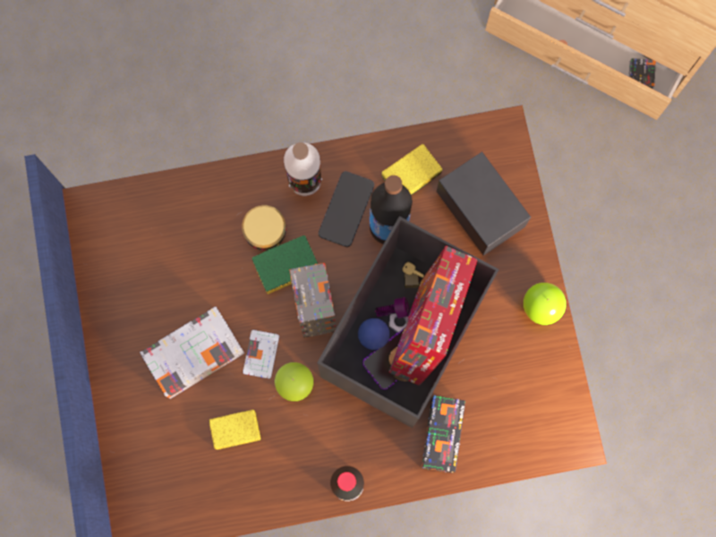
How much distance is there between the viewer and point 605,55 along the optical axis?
3268 mm

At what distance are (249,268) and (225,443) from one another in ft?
1.130

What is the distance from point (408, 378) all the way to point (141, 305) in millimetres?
556

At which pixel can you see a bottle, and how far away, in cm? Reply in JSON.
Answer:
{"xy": [347, 482], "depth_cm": 190.4}

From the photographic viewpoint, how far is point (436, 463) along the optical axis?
2070mm

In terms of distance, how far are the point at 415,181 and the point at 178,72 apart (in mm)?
1282

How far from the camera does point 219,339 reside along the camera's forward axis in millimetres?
2127

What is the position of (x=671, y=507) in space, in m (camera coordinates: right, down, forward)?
(0.837, 0.639, 3.014)

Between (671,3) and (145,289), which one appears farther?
(671,3)

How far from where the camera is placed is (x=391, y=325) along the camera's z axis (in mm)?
2171

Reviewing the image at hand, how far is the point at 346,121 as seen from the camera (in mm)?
3240

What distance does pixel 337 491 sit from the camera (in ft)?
6.468

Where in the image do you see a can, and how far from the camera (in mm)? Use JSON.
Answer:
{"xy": [264, 227], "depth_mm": 2199}

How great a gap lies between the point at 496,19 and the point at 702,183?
748 mm

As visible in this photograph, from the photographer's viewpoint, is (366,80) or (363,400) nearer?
(363,400)

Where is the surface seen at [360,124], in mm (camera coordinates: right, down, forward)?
(6, -412, 3238)

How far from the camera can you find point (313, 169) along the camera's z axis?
2.120 meters

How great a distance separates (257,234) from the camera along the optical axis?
2.196 metres

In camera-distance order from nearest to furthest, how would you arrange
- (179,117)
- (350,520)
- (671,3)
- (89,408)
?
1. (89,408)
2. (671,3)
3. (350,520)
4. (179,117)
